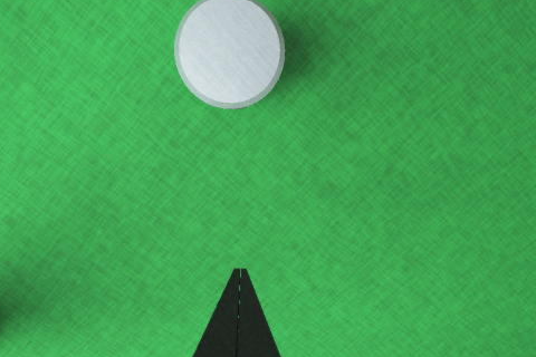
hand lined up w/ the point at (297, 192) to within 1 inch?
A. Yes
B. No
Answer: B. No
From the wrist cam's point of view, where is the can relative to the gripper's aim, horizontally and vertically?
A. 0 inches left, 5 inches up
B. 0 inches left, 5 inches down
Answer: A. 0 inches left, 5 inches up
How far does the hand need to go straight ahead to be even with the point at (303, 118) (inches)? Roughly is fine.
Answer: 6 inches.
